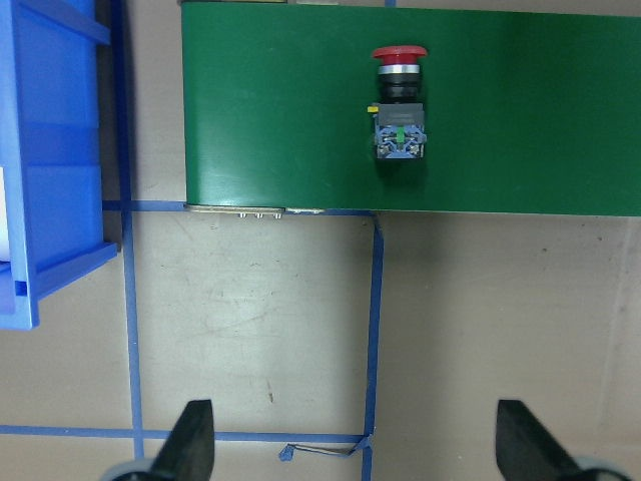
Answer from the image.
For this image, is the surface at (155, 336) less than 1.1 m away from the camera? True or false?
True.
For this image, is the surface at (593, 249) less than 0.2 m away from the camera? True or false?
False.
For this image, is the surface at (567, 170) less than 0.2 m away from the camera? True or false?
False.
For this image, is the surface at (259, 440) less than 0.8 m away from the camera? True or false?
True.
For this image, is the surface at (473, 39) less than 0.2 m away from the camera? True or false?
False.
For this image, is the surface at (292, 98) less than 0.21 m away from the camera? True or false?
False.
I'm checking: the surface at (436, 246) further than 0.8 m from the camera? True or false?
False.
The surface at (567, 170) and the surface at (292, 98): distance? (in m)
0.222 m.
